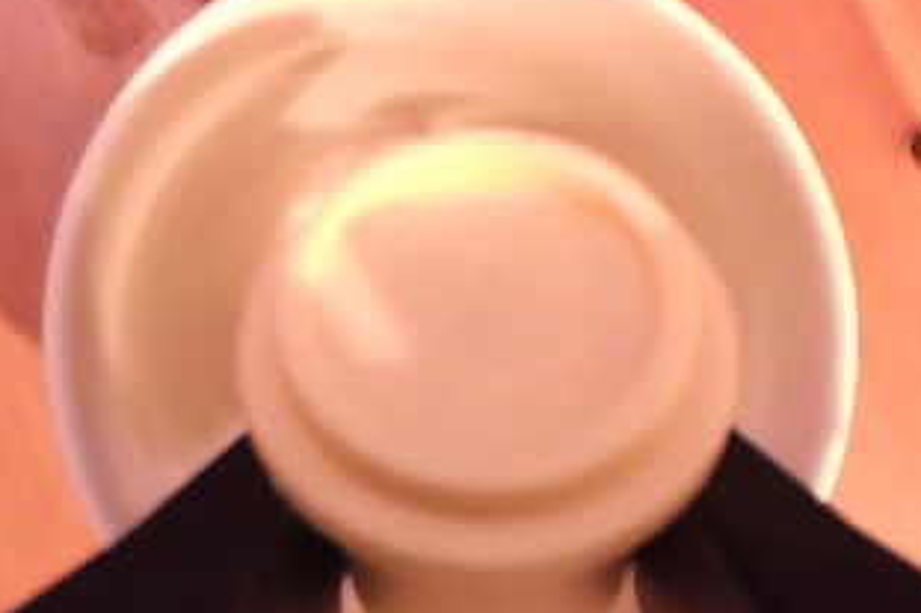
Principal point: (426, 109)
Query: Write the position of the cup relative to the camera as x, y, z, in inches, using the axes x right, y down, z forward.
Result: (0.0, -0.2, 6.5)
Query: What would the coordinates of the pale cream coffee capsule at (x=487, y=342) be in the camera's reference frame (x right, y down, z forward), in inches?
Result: (0.2, 0.6, 3.6)
